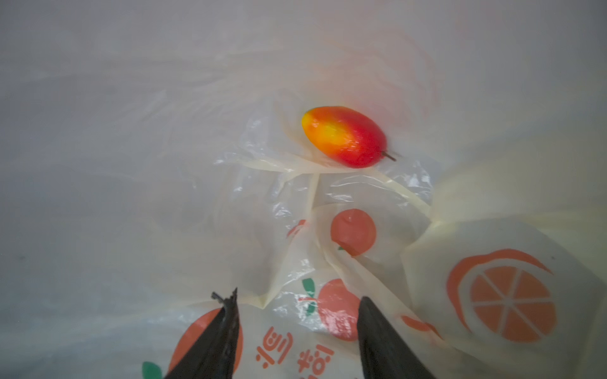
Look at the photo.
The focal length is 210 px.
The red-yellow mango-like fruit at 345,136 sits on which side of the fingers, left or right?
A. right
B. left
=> A
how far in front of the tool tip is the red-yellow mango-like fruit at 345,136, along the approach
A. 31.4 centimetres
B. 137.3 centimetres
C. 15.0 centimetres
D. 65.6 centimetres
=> C
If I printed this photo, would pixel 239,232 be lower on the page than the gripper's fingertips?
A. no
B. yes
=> A
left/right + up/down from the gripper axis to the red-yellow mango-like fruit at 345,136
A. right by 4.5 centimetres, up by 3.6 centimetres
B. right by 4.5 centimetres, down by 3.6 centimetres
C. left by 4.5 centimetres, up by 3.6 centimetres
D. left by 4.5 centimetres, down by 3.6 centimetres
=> A
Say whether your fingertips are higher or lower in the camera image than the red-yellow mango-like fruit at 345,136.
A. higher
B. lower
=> B
